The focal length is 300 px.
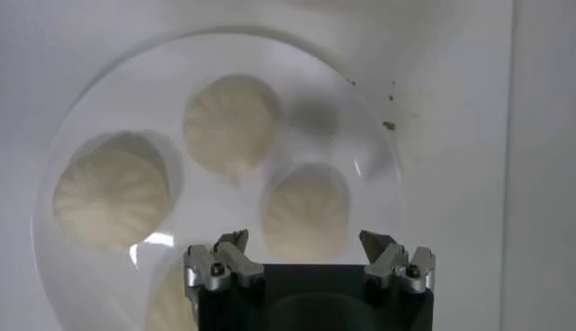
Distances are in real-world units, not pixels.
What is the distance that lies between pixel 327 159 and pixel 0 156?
284mm

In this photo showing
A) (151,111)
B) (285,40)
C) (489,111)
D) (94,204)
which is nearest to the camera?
(94,204)

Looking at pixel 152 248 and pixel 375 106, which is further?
pixel 375 106

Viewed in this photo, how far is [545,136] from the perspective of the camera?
1.142ft

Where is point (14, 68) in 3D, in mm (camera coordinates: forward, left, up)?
(248, 234, 83)

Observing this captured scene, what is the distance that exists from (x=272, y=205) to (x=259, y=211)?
13 mm

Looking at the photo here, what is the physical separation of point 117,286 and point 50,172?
0.362 ft

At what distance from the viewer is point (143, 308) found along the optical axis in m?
0.259

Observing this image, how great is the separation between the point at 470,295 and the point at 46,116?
0.460m

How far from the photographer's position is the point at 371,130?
293 mm

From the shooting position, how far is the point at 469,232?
329mm

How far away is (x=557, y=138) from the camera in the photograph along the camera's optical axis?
0.351 m

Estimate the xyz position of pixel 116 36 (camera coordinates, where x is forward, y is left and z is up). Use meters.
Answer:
(0.263, 0.157, 0.117)

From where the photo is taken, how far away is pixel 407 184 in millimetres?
316

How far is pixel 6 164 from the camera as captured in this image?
0.246m

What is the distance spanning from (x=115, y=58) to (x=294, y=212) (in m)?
0.217

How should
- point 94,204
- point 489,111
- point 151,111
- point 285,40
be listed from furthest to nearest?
point 489,111 → point 285,40 → point 151,111 → point 94,204

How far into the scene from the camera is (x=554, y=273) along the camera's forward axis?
34.6cm

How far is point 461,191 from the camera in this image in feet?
1.076

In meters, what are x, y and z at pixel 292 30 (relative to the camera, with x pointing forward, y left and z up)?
(0.293, -0.001, 0.136)

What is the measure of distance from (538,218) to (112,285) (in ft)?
1.507

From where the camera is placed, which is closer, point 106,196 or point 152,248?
point 106,196
